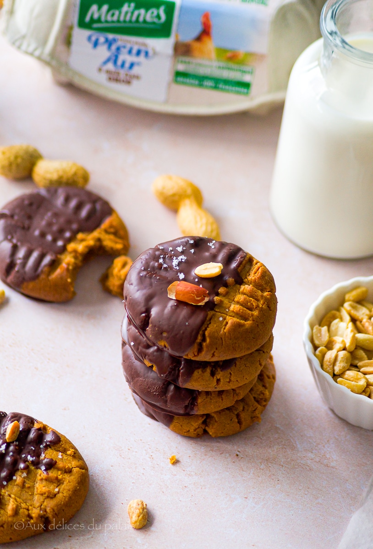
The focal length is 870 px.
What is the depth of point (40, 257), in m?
0.408
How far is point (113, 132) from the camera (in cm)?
48.6
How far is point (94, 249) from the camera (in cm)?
42.0
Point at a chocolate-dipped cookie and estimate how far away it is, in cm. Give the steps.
Location: (211, 319)
Edges: (125, 282), (274, 315)
Span in the image = sqrt((274 - 125)^2 + (315 - 282)^2) = 153 px
Physical span: about 5.8 cm
Distance = focal length * physical span / span in the image = 870 * 5.8 / 153 = 33.0 cm
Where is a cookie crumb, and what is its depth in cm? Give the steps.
Location: (116, 275)
Edges: (109, 293), (124, 255)
Span in the image = sqrt((124 - 109)^2 + (293 - 255)^2) = 41 px
Physical span: about 1.9 cm
Distance = focal length * physical span / span in the image = 870 * 1.9 / 41 = 40.3 cm
